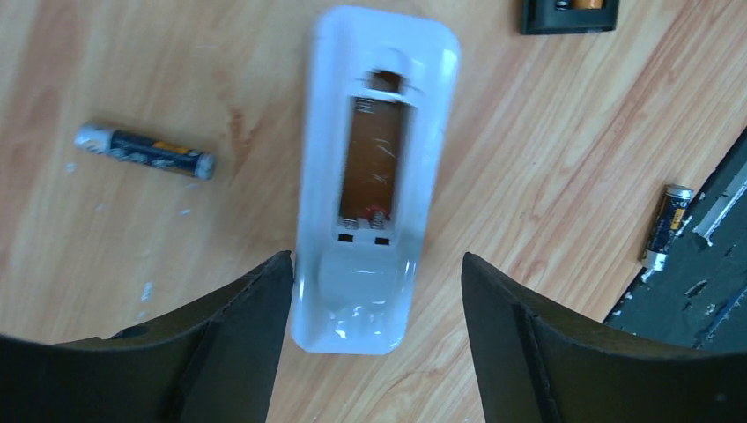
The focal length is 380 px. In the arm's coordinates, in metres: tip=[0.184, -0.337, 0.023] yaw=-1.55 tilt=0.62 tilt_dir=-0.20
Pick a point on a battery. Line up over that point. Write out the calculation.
Battery: pixel (110, 141)
Spot straight below the gripper: (376, 259)
Gap right in the image ≈ -0.089 m
Gap up in the image ≈ 0.046 m
Image right, in the arm's axes = (cos(yaw), sin(yaw)) = (cos(-1.55), sin(-1.55)) = (0.021, -1.000)
Image up, in the arm's axes = (-sin(yaw), cos(yaw)) = (1.000, 0.021)
Move = gap right × image right + gap up × image up = -0.089 × (0.021, -1.000) + 0.046 × (1.000, 0.021) = (0.044, 0.090) m
Goal = tip + move = (0.184, -0.337) + (0.044, 0.090) = (0.228, -0.247) m
Length of the move = √(0.044² + 0.090²) = 0.100 m
Lined up already (within 0.02 m)? 0.100 ≥ 0.02, so no
